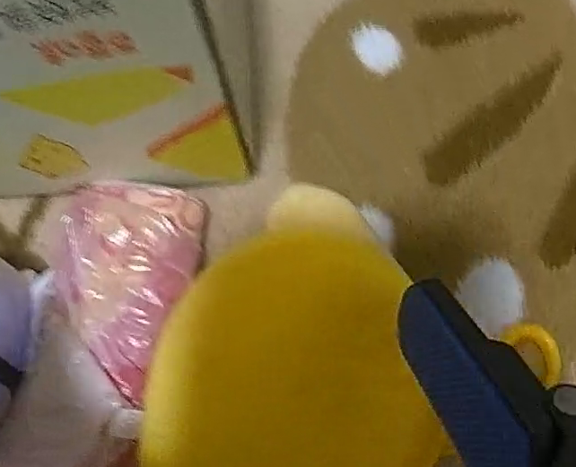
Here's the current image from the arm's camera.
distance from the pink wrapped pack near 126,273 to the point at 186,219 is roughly 2.6 cm
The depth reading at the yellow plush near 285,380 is 12.8 cm.
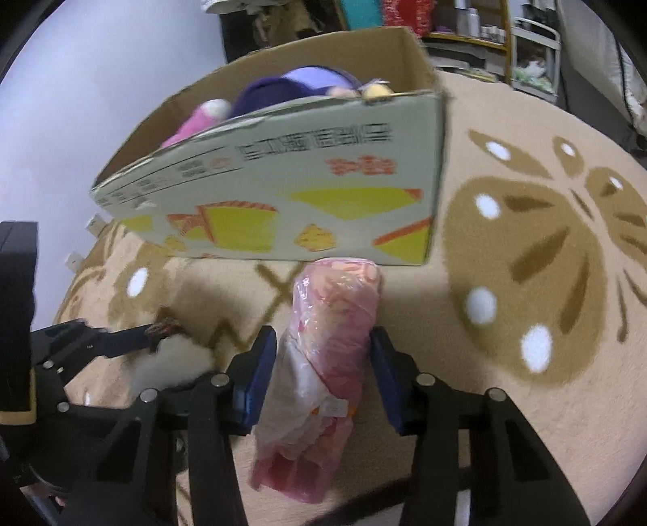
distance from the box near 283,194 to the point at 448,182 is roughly 13.4 cm
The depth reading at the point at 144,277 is 21.3 cm.
